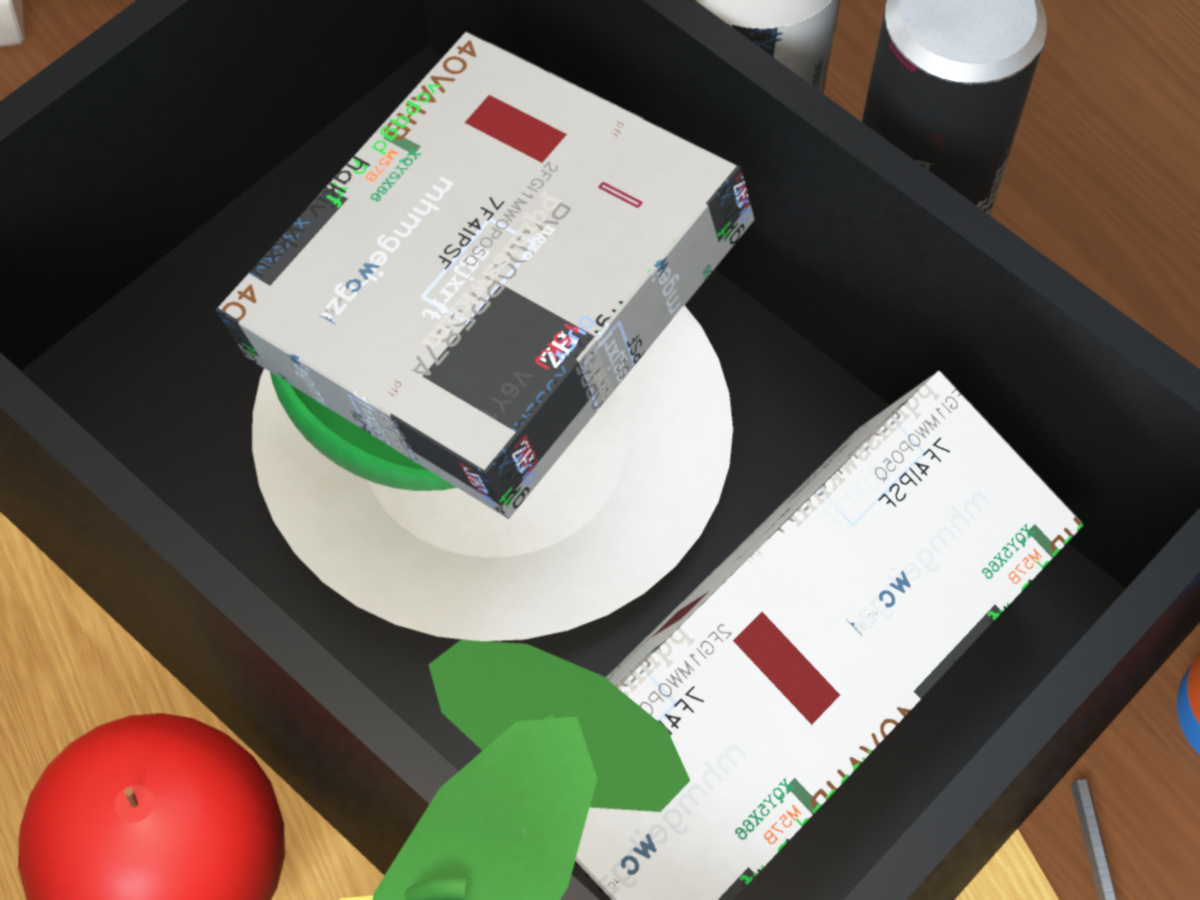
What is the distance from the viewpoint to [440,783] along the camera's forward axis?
0.62 meters

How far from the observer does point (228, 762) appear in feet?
2.25

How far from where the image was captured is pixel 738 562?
0.71 m

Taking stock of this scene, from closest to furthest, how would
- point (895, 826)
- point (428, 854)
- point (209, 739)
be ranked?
point (428, 854) → point (209, 739) → point (895, 826)

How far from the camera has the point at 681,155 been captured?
71.9 cm

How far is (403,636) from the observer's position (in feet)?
2.53

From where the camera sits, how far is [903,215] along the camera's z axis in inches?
28.73

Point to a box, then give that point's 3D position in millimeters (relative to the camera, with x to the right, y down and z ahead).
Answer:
(489, 269), at (-35, -57, 713)

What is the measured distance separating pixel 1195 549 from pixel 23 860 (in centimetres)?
35.9

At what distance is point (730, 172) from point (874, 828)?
0.22m

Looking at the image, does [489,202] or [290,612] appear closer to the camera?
[489,202]

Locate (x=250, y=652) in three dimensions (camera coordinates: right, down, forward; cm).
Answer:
(-10.1, 5.8, 65.4)

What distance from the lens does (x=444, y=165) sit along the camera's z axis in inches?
29.03

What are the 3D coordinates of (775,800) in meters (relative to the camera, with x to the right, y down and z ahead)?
(0.052, 0.104, 0.673)

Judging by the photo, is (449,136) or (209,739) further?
(449,136)

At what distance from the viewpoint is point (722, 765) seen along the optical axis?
67.2cm

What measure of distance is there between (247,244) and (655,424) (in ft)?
0.56

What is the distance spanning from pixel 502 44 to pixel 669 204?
0.17 meters
